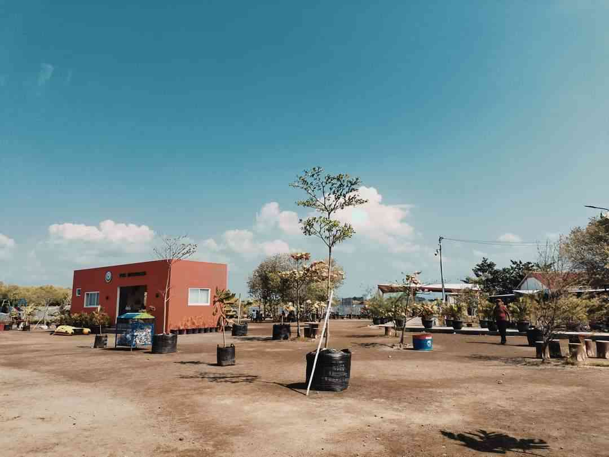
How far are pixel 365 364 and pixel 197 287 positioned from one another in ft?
62.6

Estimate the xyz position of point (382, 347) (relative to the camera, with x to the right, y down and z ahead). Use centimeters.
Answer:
(374, 572, 1962)

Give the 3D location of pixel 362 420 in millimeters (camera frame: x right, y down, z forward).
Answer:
(1022, 3353, 7172)

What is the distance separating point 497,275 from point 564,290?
5420cm

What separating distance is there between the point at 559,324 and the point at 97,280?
32751 mm

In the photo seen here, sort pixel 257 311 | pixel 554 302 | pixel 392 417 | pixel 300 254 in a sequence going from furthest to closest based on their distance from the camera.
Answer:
pixel 257 311, pixel 300 254, pixel 554 302, pixel 392 417

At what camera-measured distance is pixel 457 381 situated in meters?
10.9

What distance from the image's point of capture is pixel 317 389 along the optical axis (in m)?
9.59

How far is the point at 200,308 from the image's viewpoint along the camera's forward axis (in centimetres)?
3020

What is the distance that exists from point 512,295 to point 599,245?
14.2 m

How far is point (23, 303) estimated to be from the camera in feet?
198

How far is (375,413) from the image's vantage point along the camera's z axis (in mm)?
7602

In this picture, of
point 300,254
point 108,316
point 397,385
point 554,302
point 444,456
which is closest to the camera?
point 444,456

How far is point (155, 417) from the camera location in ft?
24.0

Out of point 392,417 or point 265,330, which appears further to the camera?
point 265,330

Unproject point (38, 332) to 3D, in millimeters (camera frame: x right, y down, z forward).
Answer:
(-21063, 8197, 32438)

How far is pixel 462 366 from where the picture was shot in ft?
45.1

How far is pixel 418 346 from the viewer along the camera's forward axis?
18734 millimetres

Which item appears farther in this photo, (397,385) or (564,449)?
(397,385)

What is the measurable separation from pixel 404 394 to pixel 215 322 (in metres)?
24.2

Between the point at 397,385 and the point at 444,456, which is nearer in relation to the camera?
the point at 444,456

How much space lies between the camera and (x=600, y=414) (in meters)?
7.57

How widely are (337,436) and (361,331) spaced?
2512cm
